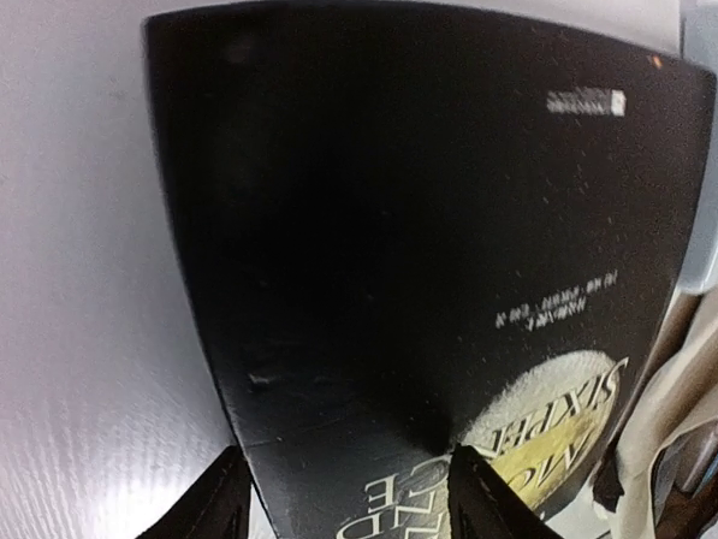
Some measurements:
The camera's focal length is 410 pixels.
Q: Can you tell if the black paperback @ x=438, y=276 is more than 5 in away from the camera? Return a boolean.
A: false
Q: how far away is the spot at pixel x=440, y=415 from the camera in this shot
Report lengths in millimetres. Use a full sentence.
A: From the lens, the spot at pixel x=440, y=415 is about 88 mm away.
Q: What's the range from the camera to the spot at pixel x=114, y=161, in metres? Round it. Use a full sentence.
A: Measured from the camera, the spot at pixel x=114, y=161 is 0.06 m away.
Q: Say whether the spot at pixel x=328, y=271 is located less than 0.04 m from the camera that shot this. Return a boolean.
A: false
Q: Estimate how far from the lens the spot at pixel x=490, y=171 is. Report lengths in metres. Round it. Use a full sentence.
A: The spot at pixel x=490, y=171 has a depth from the camera of 0.07 m.
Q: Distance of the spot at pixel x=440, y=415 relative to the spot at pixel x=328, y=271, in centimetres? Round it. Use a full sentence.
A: Measured in 3D, the distance from the spot at pixel x=328, y=271 to the spot at pixel x=440, y=415 is 5 cm.
